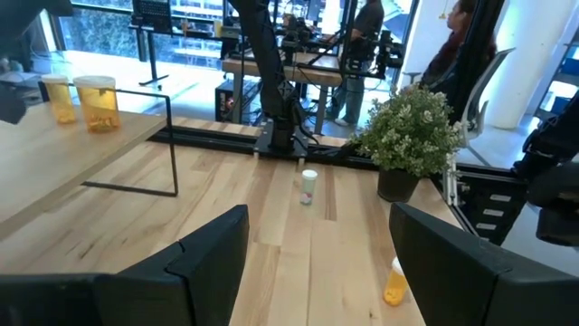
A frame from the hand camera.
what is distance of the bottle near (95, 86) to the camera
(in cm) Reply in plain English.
The depth is 35.3 cm.
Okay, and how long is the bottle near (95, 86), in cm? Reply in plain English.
About 7.1 cm, I think.
